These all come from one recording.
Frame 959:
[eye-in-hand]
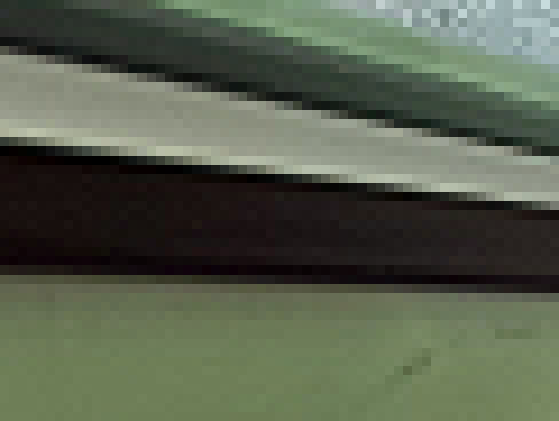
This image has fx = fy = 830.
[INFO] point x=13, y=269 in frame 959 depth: 0.142 m.
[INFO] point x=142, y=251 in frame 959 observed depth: 0.149 m.
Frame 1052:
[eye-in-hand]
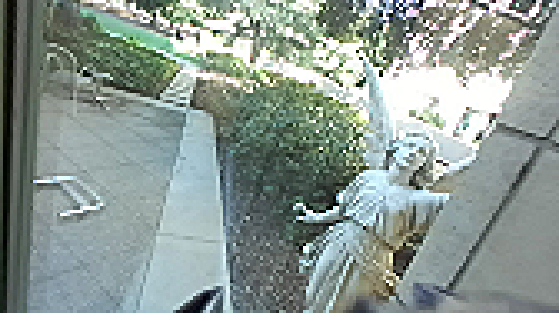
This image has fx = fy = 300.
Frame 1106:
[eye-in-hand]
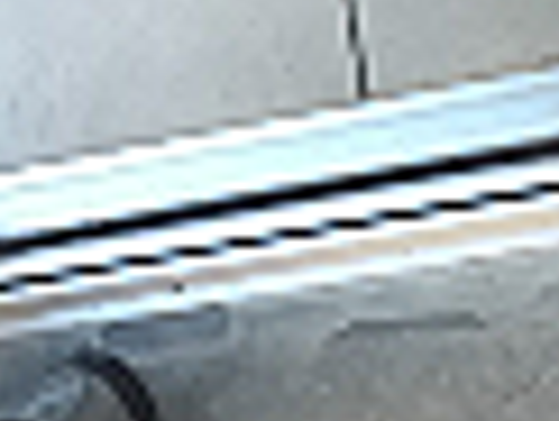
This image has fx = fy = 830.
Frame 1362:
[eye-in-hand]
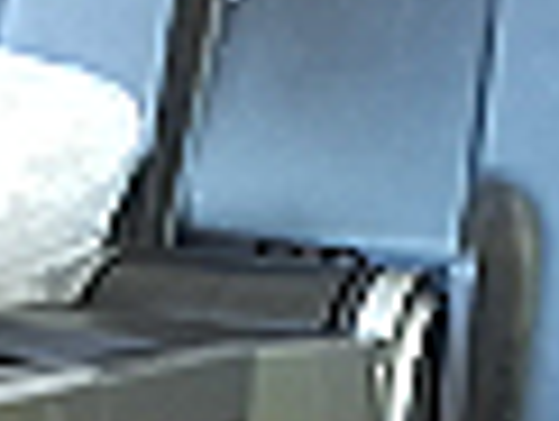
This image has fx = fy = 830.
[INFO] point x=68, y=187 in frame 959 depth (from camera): 0.145 m.
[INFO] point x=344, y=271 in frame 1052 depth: 1.017 m.
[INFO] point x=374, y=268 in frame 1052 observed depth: 1.018 m.
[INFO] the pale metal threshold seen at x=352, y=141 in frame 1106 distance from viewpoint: 0.973 m.
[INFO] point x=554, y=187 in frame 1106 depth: 0.924 m.
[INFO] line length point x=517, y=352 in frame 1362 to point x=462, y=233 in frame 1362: 0.061 m.
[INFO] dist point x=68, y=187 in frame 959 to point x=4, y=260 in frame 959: 0.016 m.
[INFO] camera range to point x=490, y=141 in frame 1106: 0.943 m.
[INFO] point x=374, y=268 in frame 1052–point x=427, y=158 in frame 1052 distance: 0.412 m.
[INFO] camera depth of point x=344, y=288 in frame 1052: 1.033 m.
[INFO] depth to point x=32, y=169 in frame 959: 0.143 m.
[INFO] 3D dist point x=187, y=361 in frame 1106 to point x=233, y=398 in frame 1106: 0.070 m.
